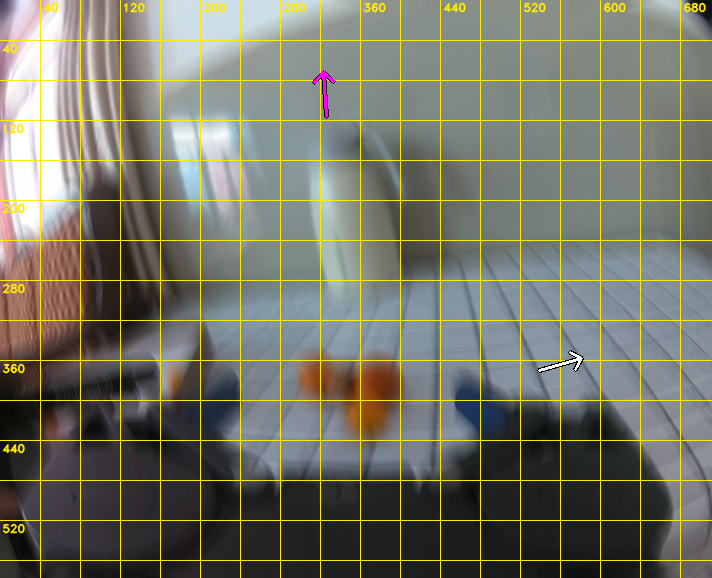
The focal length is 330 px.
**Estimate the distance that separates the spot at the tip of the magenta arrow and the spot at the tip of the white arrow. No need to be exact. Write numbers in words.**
sixty-five centimetres

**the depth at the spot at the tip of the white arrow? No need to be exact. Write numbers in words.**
twenty-five centimetres

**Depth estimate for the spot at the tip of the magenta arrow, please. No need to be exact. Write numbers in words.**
fifty-four centimetres

